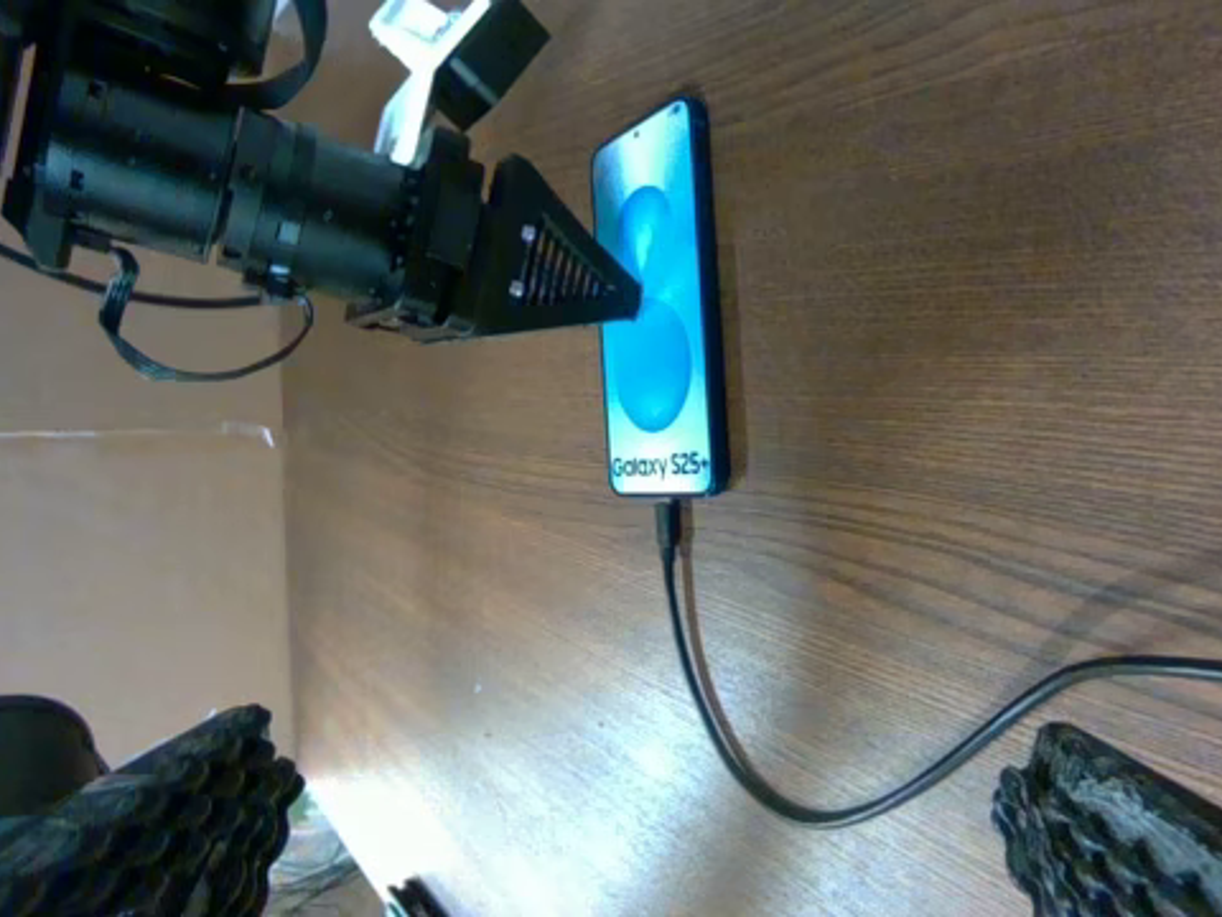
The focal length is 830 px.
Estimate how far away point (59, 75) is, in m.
0.244
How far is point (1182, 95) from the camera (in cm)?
19.5
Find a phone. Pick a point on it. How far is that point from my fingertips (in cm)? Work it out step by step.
Where the fingertips would meet: pixel (655, 759), depth ≈ 9.5 cm
Phone: pixel (650, 164), depth ≈ 34.3 cm
Ahead = object depth − fingertip depth = 34.3 − 9.5 = 24.8 cm
Right of the fingertips ≈ -0.3 cm
Down from the fingertips ≈ -15.6 cm
Distance = √(ahead² + right² + down²) = √(24.8² + (-0.3)² + (-15.6)²) = 29.3 cm
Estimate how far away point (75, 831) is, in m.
0.064
